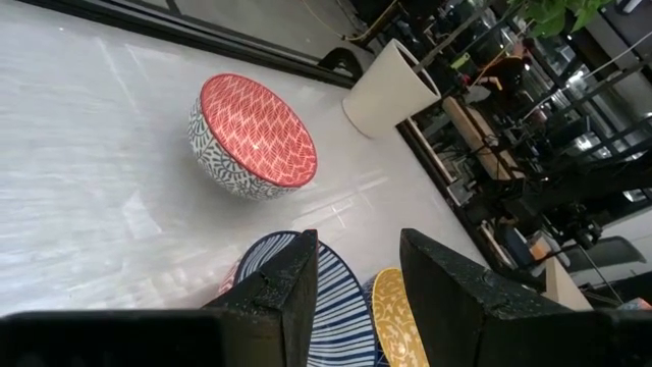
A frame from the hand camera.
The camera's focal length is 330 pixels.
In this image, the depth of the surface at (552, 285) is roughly thirty-nine centimetres.
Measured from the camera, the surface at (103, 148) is twenty-four centimetres away.
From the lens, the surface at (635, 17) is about three hundred sixteen centimetres away.
